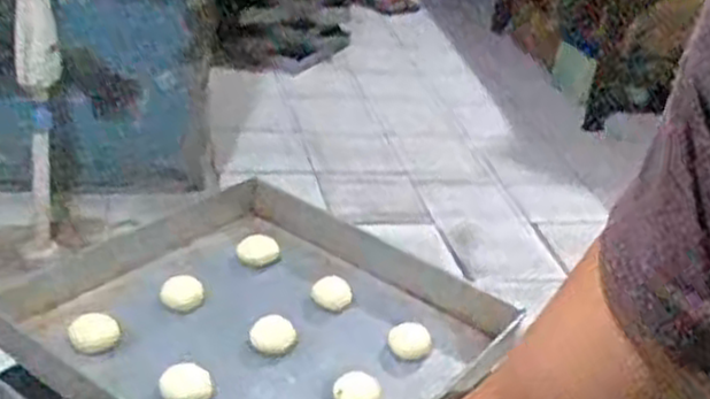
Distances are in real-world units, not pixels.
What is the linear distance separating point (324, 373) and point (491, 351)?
7.95 inches

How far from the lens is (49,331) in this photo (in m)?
1.091

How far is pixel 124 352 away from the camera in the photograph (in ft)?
3.613

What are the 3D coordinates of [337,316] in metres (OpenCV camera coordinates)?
(-0.023, 0.150, 1.166)

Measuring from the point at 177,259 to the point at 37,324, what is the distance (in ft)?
0.634

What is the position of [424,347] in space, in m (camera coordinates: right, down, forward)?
(0.085, 0.182, 1.119)

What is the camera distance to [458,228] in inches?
85.99

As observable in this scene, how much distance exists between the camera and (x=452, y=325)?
112.9 cm

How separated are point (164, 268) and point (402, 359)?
341 mm

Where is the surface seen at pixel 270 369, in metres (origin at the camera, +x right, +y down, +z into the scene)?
(-0.099, 0.200, 1.079)

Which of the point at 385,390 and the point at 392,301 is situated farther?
the point at 392,301

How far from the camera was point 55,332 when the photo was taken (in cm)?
109.2

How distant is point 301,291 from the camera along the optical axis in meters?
1.268

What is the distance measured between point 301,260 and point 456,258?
1012 millimetres

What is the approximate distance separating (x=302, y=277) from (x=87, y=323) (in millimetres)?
316

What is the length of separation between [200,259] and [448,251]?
1.102 meters

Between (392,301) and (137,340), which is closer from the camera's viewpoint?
(137,340)

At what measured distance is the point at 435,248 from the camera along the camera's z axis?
2.215 metres

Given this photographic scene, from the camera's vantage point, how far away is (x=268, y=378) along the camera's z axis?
1.054 m

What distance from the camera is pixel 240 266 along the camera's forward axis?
1.219m
